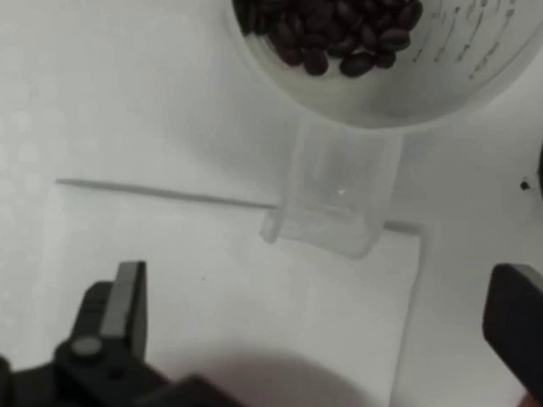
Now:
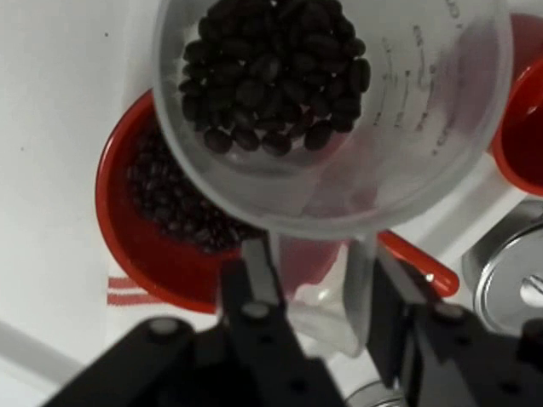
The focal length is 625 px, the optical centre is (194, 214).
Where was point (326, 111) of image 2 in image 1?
moved
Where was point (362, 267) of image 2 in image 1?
on the gripper
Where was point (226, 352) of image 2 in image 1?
on the gripper
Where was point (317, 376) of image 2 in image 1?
on the gripper
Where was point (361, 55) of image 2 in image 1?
moved
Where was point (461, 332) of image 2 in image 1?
on the gripper
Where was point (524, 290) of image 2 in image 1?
out of view
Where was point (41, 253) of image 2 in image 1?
out of view
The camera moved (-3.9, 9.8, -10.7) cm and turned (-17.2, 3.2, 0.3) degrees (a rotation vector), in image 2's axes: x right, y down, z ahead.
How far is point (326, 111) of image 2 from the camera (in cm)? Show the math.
Same point in image 1: it moved, so can't triangulate
Depth by eye: about 22.1 cm
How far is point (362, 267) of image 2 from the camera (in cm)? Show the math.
Same point in image 1: it moves with the camera, so can't triangulate
Depth by eye: about 15.5 cm
